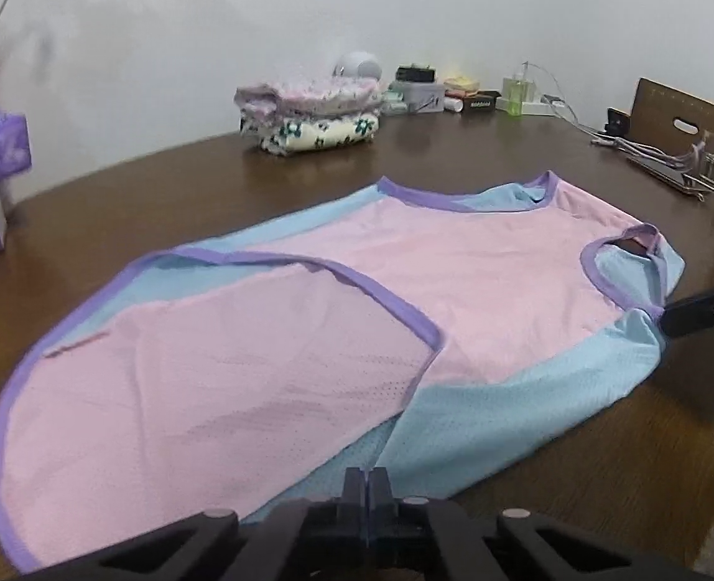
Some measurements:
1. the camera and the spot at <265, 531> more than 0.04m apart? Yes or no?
yes
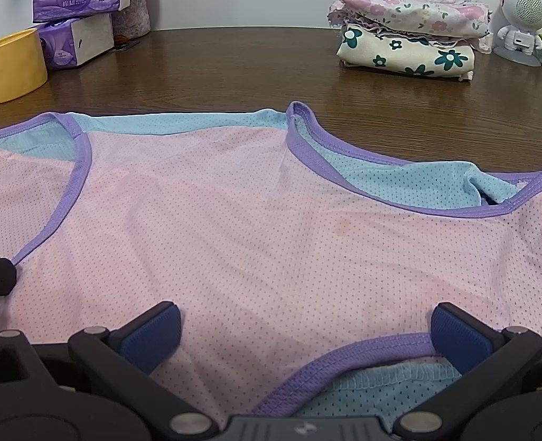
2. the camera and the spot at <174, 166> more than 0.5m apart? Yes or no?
no
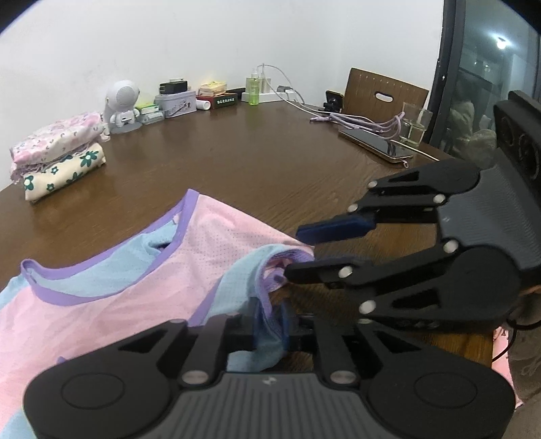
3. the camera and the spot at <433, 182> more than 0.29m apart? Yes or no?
no
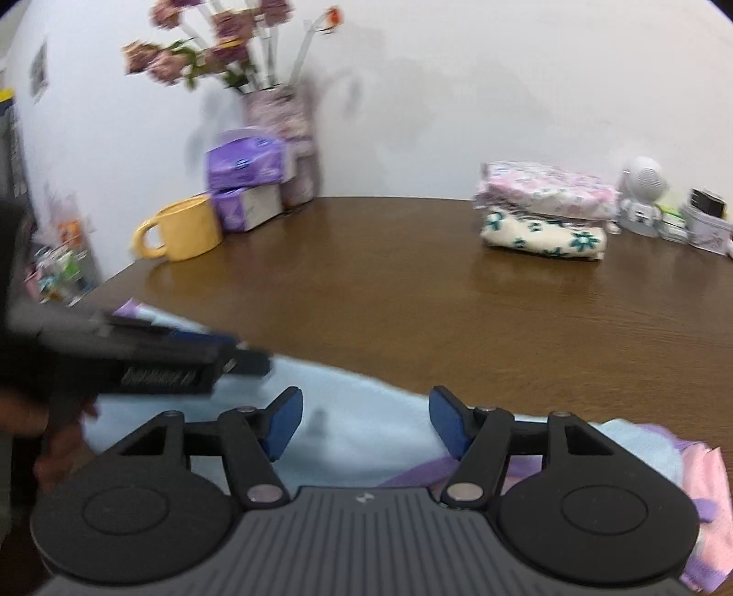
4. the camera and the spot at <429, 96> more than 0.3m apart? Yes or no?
yes
